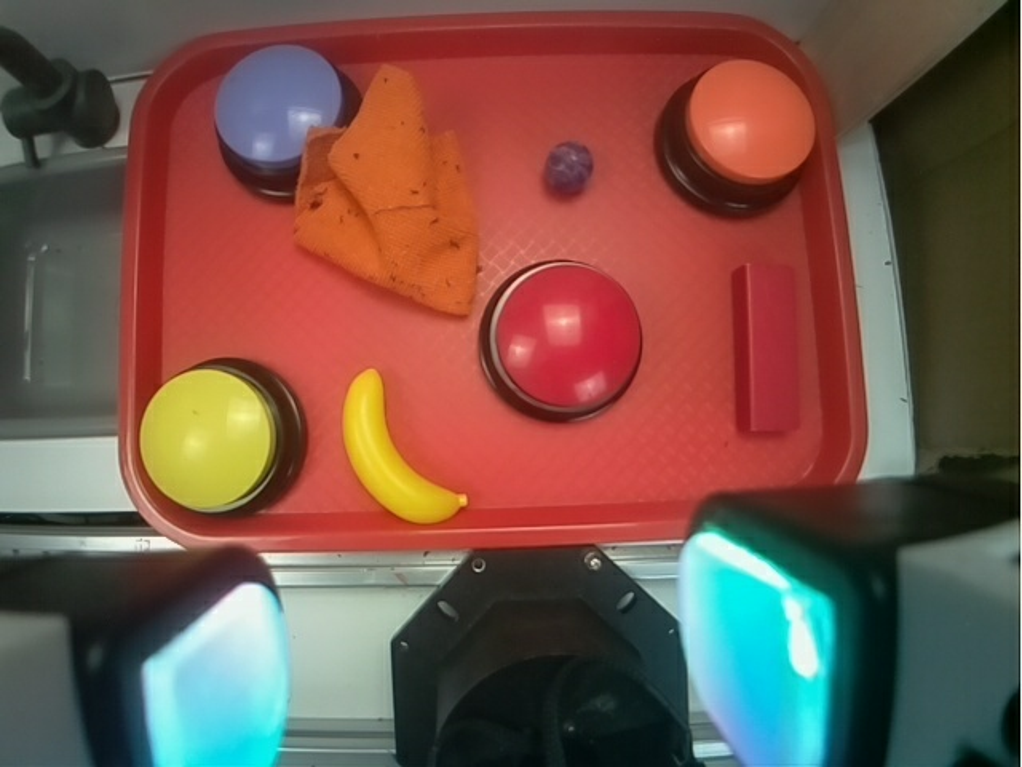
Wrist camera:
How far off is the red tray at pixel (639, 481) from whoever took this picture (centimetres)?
28.8 centimetres
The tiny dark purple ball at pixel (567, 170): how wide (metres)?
0.024 metres
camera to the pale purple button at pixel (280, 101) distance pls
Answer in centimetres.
27.5 centimetres
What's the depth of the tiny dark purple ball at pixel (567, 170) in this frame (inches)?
11.0 inches
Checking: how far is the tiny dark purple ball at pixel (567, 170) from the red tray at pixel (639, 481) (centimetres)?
17.3 centimetres
